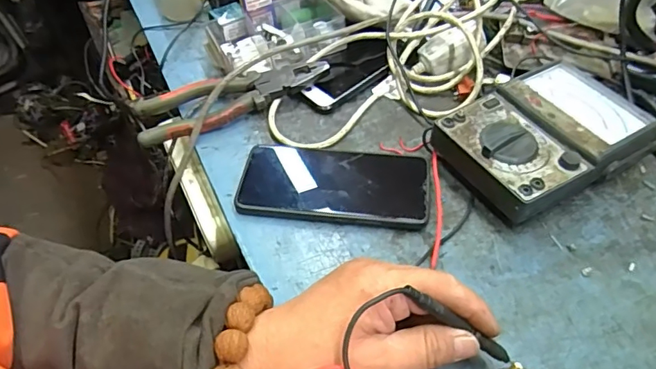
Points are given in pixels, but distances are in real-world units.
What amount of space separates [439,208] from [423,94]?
0.154 metres

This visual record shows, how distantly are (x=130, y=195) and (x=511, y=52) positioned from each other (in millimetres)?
1059

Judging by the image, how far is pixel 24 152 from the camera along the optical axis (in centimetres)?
165.7

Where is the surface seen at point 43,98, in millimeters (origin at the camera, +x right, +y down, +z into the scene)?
(-945, -285, 1668)

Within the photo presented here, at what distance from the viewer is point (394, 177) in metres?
0.434

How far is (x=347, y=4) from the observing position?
1.777ft

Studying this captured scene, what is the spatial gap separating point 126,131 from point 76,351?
4.396 ft

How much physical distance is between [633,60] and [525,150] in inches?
7.56

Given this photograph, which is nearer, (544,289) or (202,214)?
(544,289)

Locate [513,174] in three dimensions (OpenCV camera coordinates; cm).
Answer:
(14.6, -0.8, 39.3)

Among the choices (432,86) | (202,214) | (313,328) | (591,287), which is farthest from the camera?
(432,86)

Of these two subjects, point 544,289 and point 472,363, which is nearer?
point 472,363

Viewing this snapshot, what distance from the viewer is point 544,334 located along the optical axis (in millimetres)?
350

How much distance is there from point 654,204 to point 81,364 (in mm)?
455

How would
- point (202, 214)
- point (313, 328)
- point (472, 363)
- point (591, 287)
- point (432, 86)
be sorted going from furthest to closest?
1. point (432, 86)
2. point (202, 214)
3. point (591, 287)
4. point (472, 363)
5. point (313, 328)

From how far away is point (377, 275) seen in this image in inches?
11.03

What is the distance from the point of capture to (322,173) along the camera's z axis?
43.9 cm

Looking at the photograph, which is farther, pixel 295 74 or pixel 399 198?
pixel 295 74

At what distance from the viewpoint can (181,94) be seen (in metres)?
0.505

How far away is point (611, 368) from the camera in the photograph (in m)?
0.333

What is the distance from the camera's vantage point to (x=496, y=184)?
1.294ft

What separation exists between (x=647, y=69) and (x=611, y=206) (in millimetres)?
166

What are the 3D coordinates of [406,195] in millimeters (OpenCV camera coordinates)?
(66, 9, 418)
